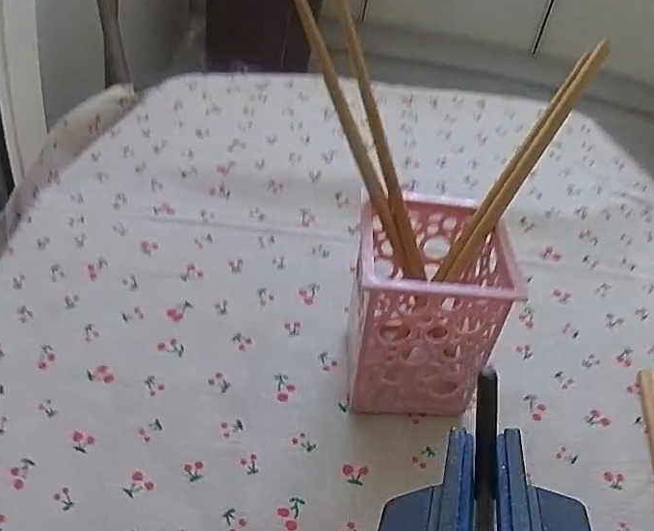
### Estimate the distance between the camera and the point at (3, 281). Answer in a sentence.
The camera is separated from the point at (3, 281) by 378 millimetres.

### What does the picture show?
A pink openwork holder with wooden sticks in it stands on a table covered with a cherry-print cloth, with a blue gripper in front.

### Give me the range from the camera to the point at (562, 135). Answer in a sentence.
The camera sees the point at (562, 135) at a depth of 596 millimetres.

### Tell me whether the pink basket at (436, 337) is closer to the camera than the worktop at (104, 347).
yes

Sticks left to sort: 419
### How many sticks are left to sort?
There are 419 sticks left to sort.

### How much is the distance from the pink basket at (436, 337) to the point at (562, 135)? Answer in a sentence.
The straight-line distance between the pink basket at (436, 337) and the point at (562, 135) is 410 millimetres.

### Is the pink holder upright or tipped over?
Upright

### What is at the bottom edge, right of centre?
It is a dark blue gripper with a black part in the middle.

